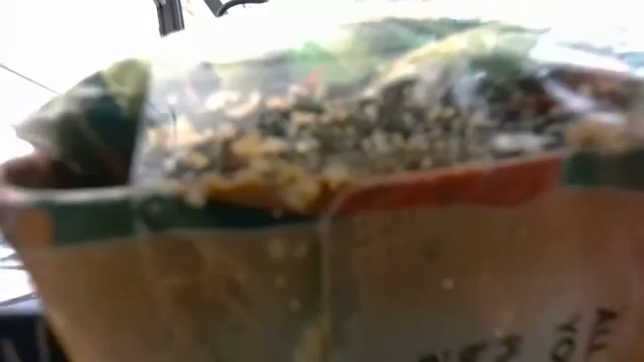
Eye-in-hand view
What is the direct line distance between pixel (257, 236) and pixel (640, 273) (meters)?
Answer:
0.064 metres
How far from the camera would you say pixel (640, 273) is (meters)?
Answer:
0.054 metres
i need the depth for pixel (257, 236)
(in meters)
Answer:
0.053 metres
is the camera less than 0.08 metres away from pixel (276, 250)
Yes or no?
Answer:
Yes
Give an estimate of the distance between pixel (276, 250) and pixel (216, 261). (in meters)
Answer:
0.010 metres
What's the camera's distance to pixel (513, 257) (meters)?
Answer:
0.055 metres
What's the range from the camera to pixel (216, 261) (meters)?
Answer:
0.053 metres
distance from pixel (513, 257) to pixel (508, 259) (meters)?
Answer:
0.001 metres
